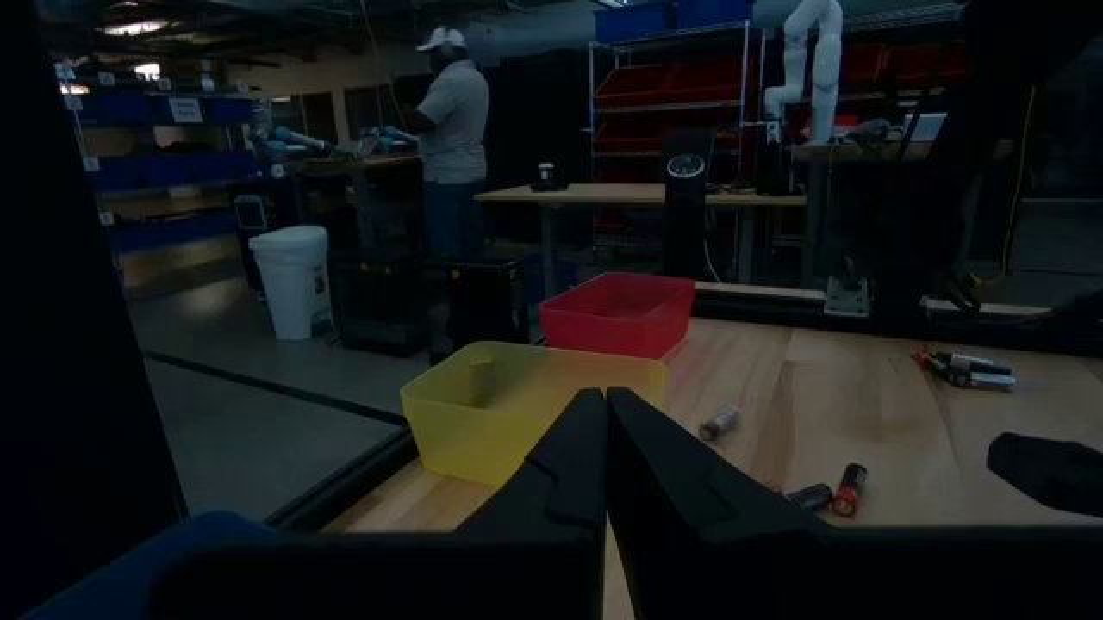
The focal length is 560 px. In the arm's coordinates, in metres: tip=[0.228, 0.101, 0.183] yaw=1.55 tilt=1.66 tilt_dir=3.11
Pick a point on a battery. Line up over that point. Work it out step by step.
Battery: pixel (852, 484)
Where the gripper would land: below the image
Gap right in the image ≈ 0.190 m
Gap up in the image ≈ 0.238 m
Image right, in the arm's axes = (cos(yaw), sin(yaw)) = (cos(1.55), sin(1.55)) = (0.021, 1.000)
Image up, in the arm's axes = (-sin(yaw), cos(yaw)) = (-1.000, 0.021)
Move = gap right × image right + gap up × image up = 0.190 × (0.021, 1.000) + 0.238 × (-1.000, 0.021) = (-0.234, 0.195) m
Goal = tip + move = (0.228, 0.101) + (-0.234, 0.195) = (-0.006, 0.296) m
Length of the move = √((-0.234)² + 0.195²) = 0.305 m
Already lined up (within 0.02 m)? 0.305 ≥ 0.02, so no
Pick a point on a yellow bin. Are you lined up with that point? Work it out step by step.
Yellow bin: pixel (469, 414)
Where the gripper would land: below the image
Gap right in the image ≈ -0.073 m
Gap up in the image ≈ 0.264 m
Image right, in the arm's axes = (cos(yaw), sin(yaw)) = (cos(1.55), sin(1.55)) = (0.021, 1.000)
Image up, in the arm's axes = (-sin(yaw), cos(yaw)) = (-1.000, 0.021)
Move = gap right × image right + gap up × image up = -0.073 × (0.021, 1.000) + 0.264 × (-1.000, 0.021) = (-0.266, -0.067) m
Goal = tip + move = (0.228, 0.101) + (-0.266, -0.067) = (-0.038, 0.034) m
Length of the move = √((-0.266)² + (-0.067)²) = 0.274 m
Lined up (within 0.02 m)? 0.274 ≥ 0.02, so no
